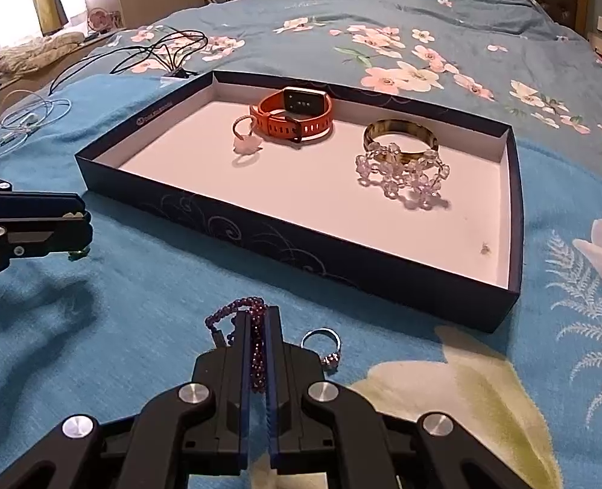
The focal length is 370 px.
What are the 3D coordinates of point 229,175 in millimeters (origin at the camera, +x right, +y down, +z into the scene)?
(-51, -50, 263)

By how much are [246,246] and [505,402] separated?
15.9 centimetres

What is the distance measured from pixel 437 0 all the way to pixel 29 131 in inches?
65.22

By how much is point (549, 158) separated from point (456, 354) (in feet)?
0.74

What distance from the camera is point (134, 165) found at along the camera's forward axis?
27.8cm

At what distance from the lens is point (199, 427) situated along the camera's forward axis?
0.07 m

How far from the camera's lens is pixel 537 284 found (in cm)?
18.8

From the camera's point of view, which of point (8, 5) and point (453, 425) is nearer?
point (453, 425)

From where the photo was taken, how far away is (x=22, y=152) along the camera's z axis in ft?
1.01

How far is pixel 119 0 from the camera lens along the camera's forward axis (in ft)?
6.04

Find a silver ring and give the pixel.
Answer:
[324,347]

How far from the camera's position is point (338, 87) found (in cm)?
31.2

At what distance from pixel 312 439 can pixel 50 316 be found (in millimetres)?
176

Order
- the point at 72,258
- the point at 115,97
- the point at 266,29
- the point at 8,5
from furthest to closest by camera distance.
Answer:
the point at 8,5
the point at 266,29
the point at 115,97
the point at 72,258

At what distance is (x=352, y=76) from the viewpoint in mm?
529

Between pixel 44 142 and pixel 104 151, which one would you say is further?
pixel 44 142

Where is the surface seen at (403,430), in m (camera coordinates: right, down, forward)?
(0.024, 0.042, 0.074)

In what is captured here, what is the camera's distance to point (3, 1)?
4.542 ft
